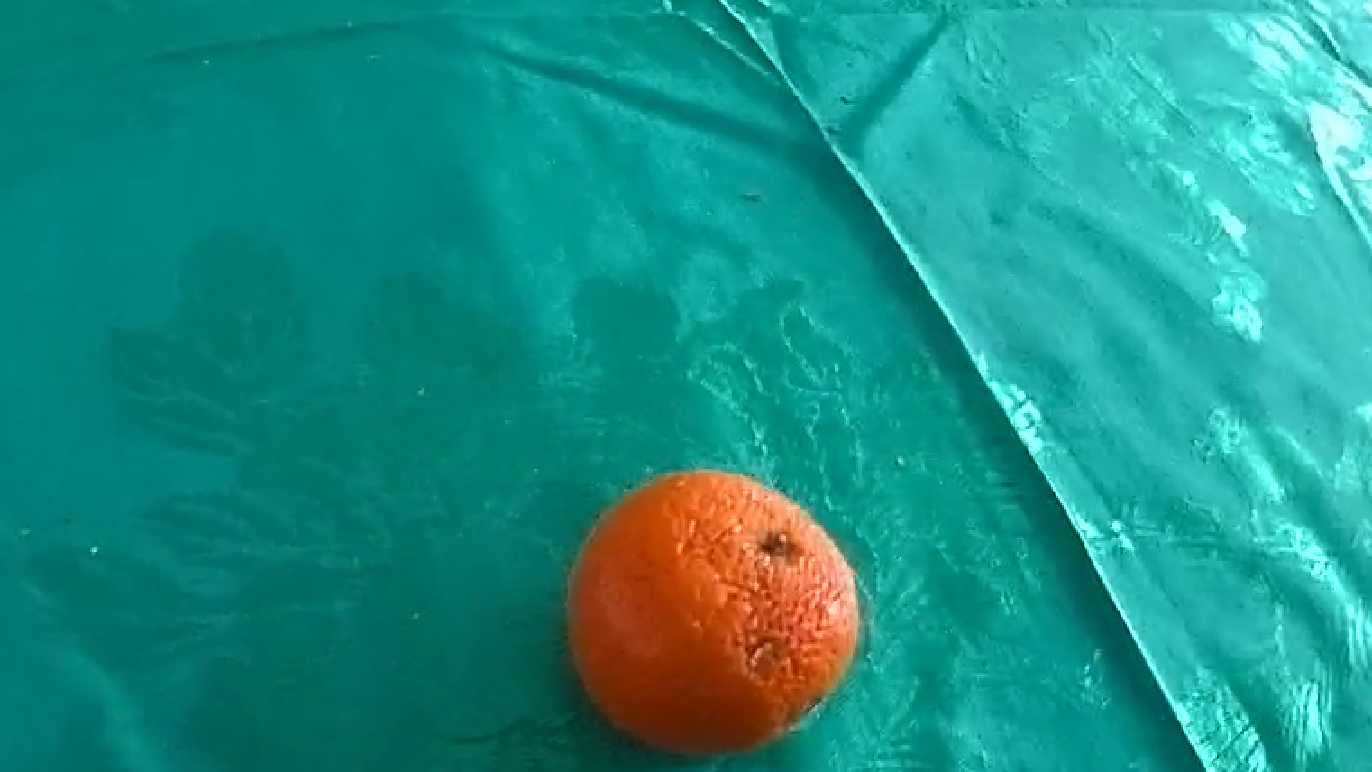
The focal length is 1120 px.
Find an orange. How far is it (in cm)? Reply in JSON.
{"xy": [713, 610], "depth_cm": 11.5}
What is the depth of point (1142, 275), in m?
0.20
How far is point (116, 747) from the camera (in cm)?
11.7
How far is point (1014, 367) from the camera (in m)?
0.18
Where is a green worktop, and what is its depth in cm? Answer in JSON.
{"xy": [312, 159], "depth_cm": 17.9}
